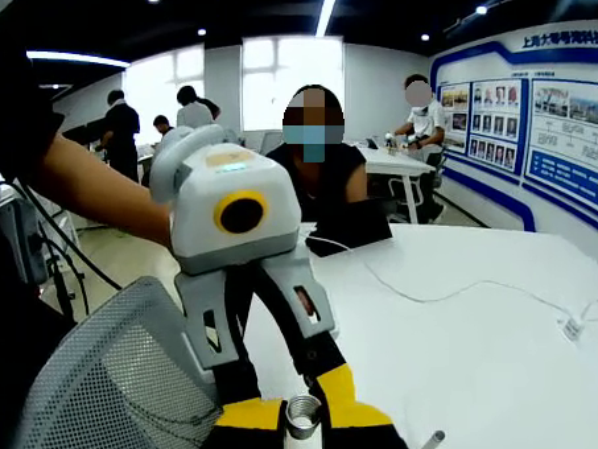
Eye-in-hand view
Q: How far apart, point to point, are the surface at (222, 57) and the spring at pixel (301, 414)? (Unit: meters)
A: 5.079
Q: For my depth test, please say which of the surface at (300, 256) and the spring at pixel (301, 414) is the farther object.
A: surface at (300, 256)
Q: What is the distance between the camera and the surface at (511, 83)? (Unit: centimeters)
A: 207.7
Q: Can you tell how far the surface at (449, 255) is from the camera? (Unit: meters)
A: 0.607
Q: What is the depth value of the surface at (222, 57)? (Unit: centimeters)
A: 400.8
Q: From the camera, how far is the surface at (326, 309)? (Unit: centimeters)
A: 16.0
